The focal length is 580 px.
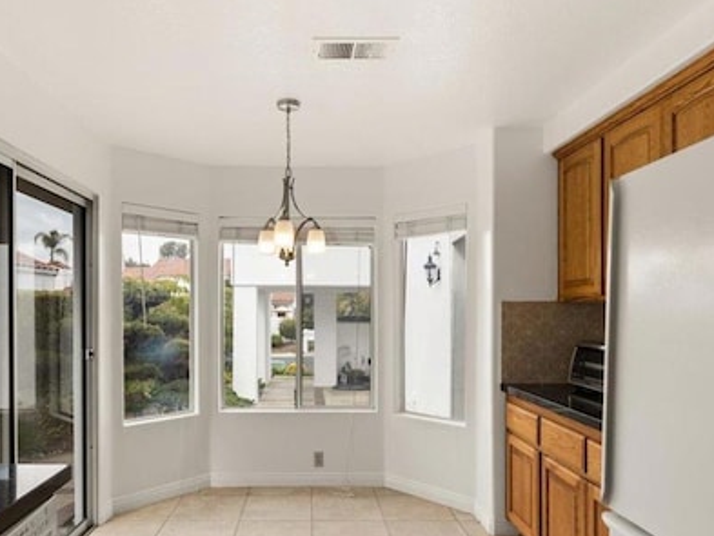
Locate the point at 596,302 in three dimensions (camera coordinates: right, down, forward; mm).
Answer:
(1397, 216, 3603)

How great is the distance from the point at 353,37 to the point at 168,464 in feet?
10.1

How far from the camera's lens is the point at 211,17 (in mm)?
2213

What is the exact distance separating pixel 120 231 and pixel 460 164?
7.63ft

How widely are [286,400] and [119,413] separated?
4.20 feet

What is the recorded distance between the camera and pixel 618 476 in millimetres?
1482

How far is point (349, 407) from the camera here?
443 centimetres

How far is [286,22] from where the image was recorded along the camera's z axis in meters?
2.29

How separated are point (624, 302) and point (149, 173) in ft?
10.8

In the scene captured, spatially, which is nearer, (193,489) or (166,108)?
(166,108)

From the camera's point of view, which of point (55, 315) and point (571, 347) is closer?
point (55, 315)

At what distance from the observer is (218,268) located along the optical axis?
14.2 ft

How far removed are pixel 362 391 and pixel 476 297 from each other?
46.4 inches

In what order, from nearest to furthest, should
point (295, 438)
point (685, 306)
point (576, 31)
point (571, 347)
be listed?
point (685, 306), point (576, 31), point (571, 347), point (295, 438)

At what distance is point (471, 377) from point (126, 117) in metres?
2.68

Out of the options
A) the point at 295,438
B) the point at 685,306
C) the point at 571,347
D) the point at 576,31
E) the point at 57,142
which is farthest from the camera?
the point at 295,438

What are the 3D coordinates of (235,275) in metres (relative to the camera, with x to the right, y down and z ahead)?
(-0.94, 0.06, 4.40)

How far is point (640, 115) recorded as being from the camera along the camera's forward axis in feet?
9.36

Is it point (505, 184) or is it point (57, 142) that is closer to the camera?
point (57, 142)

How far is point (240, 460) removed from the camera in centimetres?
428

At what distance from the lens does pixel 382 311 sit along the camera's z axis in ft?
14.6

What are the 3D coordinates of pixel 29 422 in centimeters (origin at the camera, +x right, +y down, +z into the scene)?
(-165, 78, 273)

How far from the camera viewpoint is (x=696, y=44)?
7.82 ft
